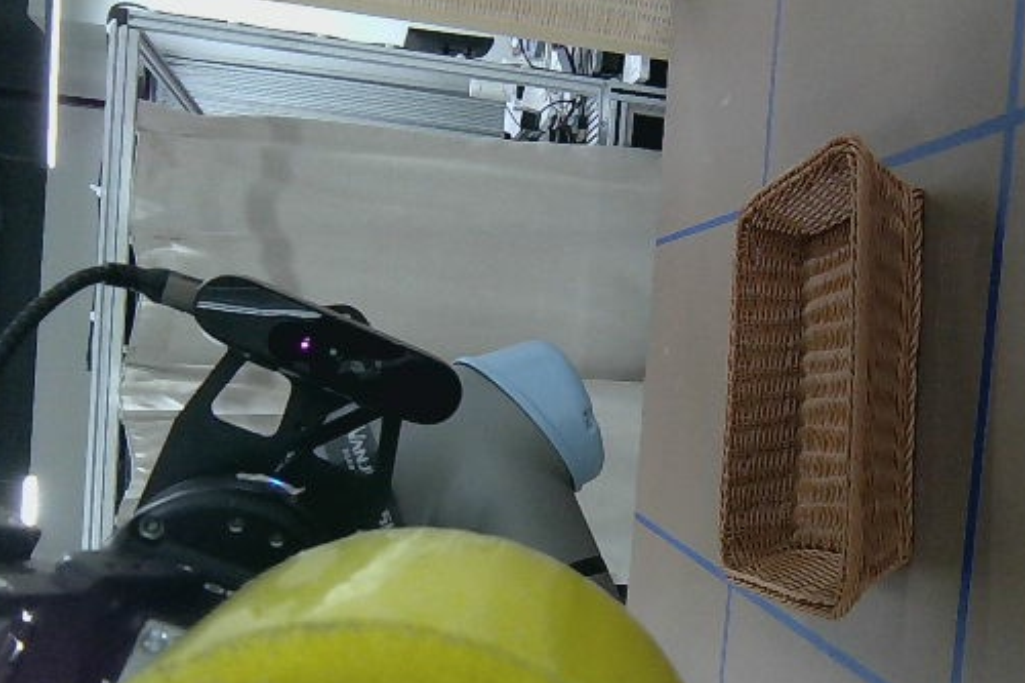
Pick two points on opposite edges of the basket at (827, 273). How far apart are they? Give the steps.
Actual span ≈ 34.5 cm
Edge pixels: (813, 611), (830, 146)
Apparent span = √((830 − 813)² + (611 − 146)²) = 465 px
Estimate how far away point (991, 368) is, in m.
0.613
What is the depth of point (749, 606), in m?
0.975
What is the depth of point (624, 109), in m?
2.024
